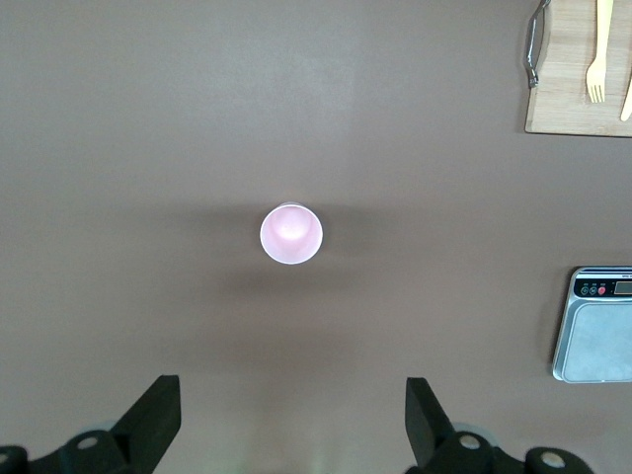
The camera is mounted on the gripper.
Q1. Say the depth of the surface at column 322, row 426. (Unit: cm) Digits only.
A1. 65.0

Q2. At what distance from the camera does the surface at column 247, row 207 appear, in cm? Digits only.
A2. 54.1

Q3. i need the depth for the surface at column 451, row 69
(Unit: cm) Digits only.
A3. 51.2

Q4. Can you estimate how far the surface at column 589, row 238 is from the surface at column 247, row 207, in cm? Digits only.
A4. 53.0

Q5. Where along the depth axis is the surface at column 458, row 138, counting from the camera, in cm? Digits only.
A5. 53.8

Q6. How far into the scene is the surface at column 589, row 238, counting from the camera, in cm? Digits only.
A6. 59.6

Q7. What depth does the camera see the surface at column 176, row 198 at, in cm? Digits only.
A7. 52.9

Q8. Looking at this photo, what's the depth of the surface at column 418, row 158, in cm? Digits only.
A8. 54.1

